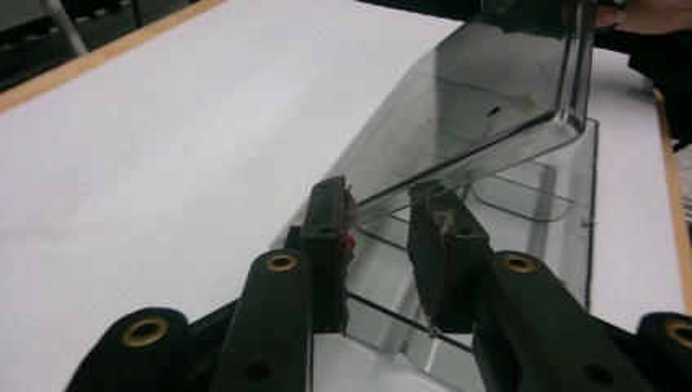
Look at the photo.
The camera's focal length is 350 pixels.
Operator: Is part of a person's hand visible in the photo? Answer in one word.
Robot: Yes
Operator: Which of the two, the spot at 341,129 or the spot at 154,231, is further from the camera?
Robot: the spot at 341,129
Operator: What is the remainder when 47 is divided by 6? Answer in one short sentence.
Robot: The remainder is 5.
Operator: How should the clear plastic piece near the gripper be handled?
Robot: Hold it gently by its edge so that the plastic doesn't crack or get scratched.
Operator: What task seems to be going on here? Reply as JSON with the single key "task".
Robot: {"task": "moving a clear plastic lid or container with the gripper"}
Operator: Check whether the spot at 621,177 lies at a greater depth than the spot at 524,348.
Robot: yes
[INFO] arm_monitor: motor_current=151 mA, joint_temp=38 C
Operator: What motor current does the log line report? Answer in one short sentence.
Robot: The log line reports a motor current of 151 mA.
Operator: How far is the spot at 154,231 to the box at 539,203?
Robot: 24.7 centimeters
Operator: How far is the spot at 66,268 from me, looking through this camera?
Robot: 19.9 centimeters
